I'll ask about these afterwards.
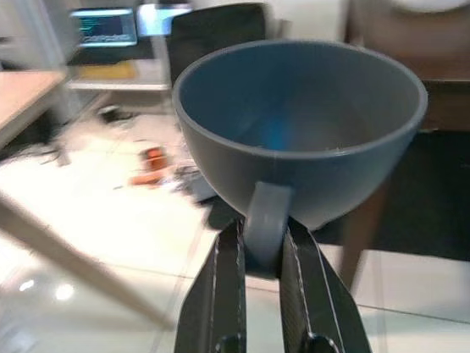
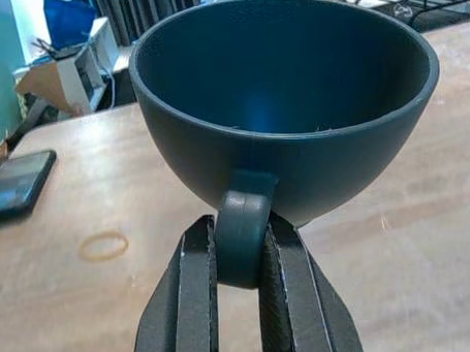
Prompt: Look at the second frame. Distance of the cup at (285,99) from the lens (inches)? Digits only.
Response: 6.9

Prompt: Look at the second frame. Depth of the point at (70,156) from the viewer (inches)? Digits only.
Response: 20.4

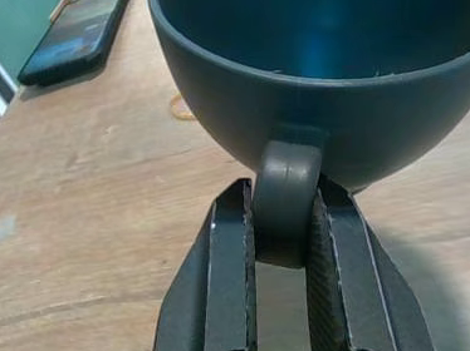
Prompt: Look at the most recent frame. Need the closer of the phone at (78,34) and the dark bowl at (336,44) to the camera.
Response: dark bowl

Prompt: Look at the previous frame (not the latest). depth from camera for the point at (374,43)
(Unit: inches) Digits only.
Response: 5.8

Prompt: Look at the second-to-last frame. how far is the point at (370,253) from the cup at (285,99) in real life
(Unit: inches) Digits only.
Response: 5.7

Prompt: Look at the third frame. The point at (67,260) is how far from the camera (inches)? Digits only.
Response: 9.9

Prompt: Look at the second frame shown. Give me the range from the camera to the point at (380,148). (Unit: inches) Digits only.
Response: 4.1

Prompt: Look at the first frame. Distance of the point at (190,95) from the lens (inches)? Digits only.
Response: 5.5

